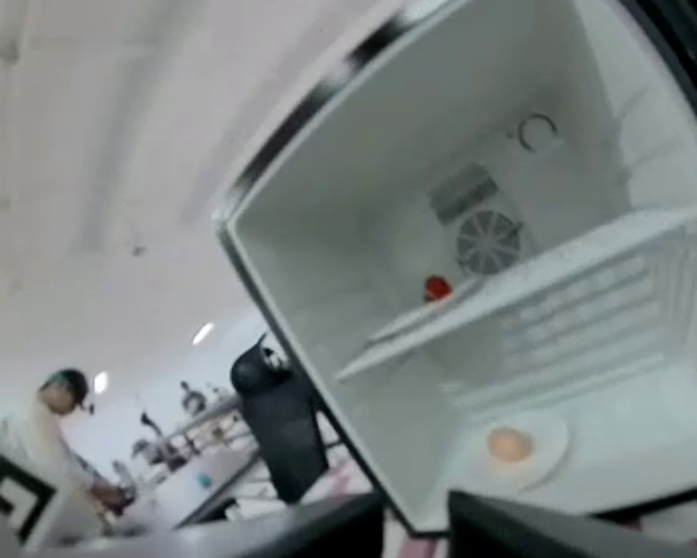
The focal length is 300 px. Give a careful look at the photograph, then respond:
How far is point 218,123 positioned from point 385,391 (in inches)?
143.40

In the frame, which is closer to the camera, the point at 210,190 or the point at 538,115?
the point at 538,115

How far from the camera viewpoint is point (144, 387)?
12.486 feet

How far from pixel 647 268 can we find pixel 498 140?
0.803 feet

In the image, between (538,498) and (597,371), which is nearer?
(538,498)

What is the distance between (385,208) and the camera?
445 mm

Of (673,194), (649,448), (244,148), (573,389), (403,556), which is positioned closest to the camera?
(673,194)

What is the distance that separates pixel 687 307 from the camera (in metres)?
0.182

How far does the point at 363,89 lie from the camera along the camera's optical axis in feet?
0.745

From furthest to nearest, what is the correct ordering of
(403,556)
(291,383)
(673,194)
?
(291,383) → (403,556) → (673,194)

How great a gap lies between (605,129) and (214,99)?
3.538m

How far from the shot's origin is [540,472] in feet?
0.794

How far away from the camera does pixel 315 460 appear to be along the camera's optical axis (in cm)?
88.5

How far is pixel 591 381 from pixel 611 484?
180 millimetres

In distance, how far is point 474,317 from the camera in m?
0.219

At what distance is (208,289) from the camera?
12.234 feet

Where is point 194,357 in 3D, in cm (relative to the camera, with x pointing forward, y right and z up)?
(387.3, -208.5, -96.4)

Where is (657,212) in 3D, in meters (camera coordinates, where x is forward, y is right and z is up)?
(0.180, 0.252, 0.073)

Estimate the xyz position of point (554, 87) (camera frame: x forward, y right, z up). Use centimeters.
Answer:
(28.0, 21.7, 23.1)

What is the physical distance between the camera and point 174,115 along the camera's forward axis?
2.848 m

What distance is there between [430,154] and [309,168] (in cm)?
15.9

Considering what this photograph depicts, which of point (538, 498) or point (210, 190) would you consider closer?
point (538, 498)

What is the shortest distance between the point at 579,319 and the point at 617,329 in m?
0.054
